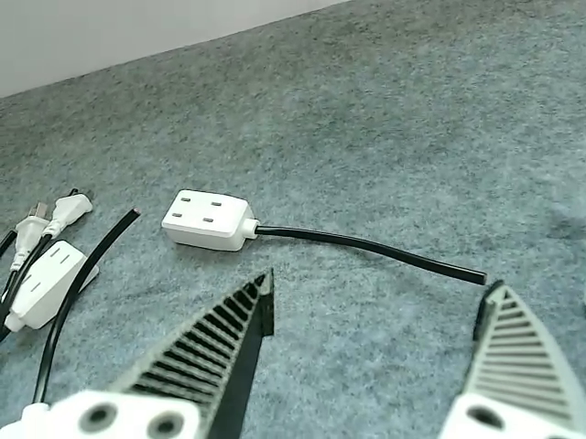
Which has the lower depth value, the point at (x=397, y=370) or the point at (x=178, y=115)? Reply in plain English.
The point at (x=397, y=370) is closer to the camera.
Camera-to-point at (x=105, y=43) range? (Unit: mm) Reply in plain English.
Looks like 423 millimetres.
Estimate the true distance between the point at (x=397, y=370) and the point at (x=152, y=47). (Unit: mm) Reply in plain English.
It comes to 390 millimetres.
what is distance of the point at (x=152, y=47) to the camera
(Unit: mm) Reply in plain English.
About 426 millimetres.
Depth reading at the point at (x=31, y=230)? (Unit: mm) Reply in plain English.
Somewhere near 286 millimetres.
